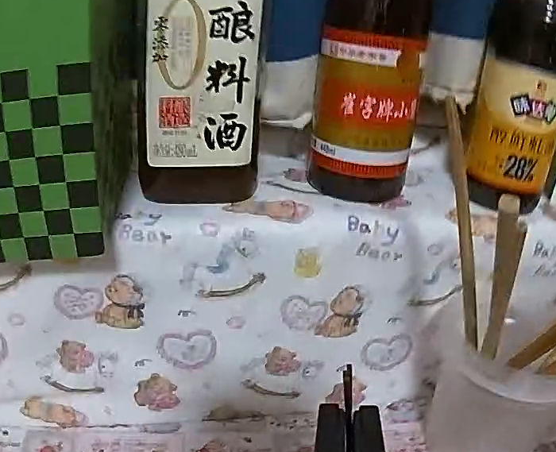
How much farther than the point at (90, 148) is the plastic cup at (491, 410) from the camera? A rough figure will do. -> around 35 mm
